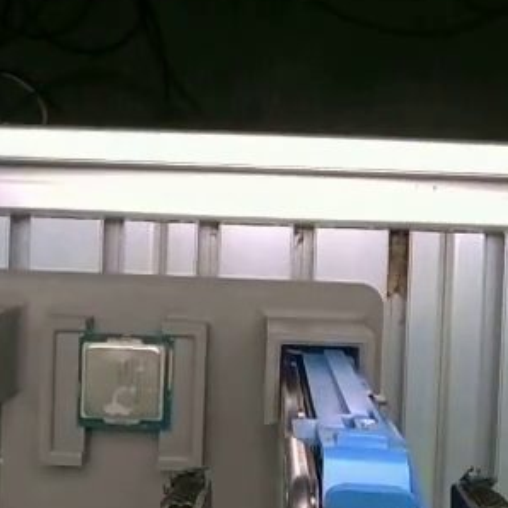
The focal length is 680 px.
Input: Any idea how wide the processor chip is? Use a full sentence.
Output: For the processor chip, the width is 0.035 m.
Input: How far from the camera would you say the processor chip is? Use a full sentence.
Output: From the lens, the processor chip is about 0.261 m away.
